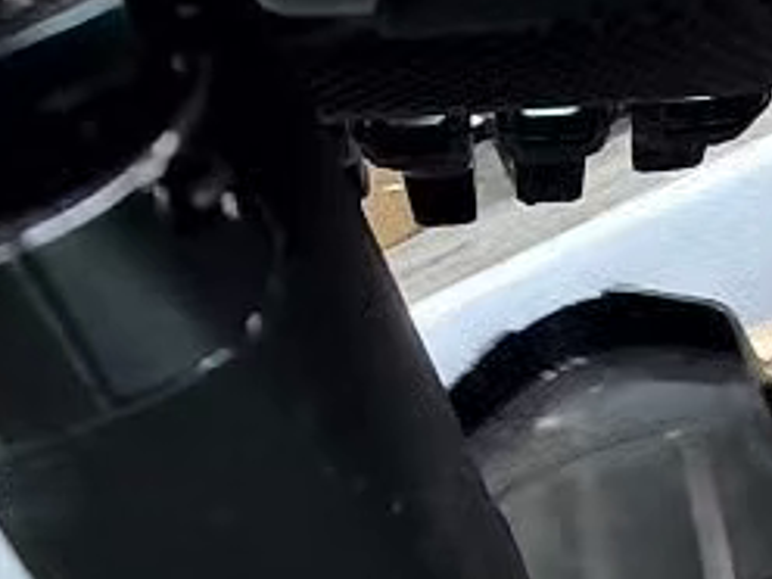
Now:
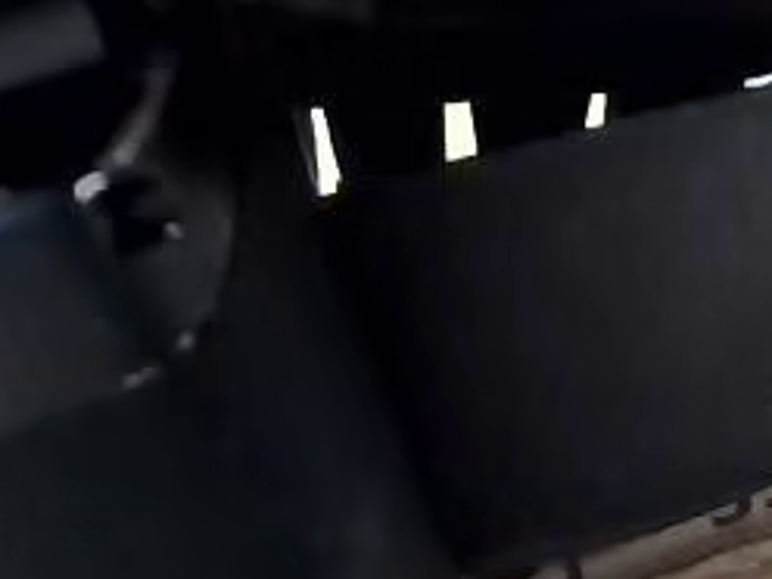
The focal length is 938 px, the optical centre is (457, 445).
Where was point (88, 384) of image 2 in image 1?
on the gripper
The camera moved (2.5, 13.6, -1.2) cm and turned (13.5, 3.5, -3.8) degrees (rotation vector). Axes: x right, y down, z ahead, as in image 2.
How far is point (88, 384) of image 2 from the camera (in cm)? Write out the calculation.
In image 1: it moves with the camera, so can't triangulate
Estimated depth ≈ 6.0 cm
